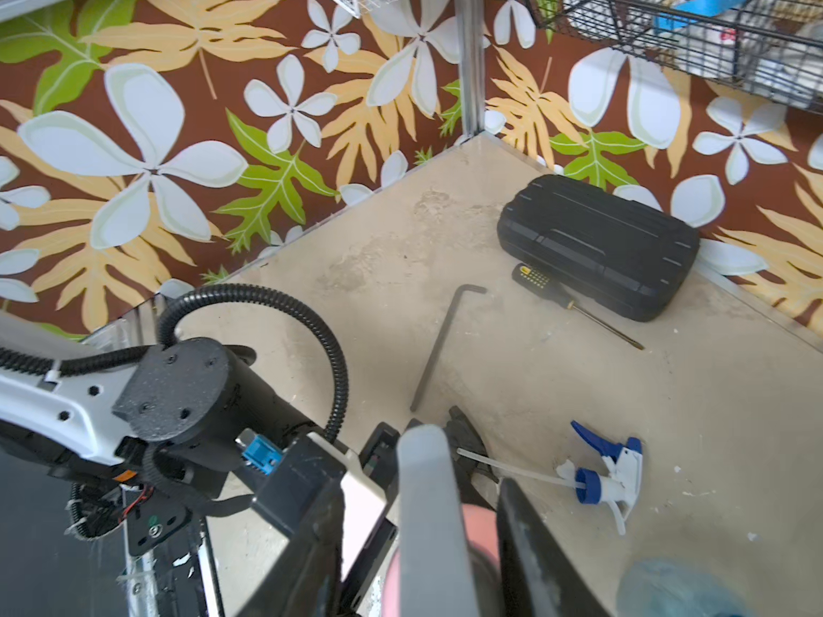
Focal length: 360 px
Q: Pushing the black case at (603, 242) rightward: does that bring it nearer the image centre?
A: no
Q: If a spotlight crossed the photo starting at the left edge, would it light the black case at (603, 242) after or before lighting the centre?
A: after
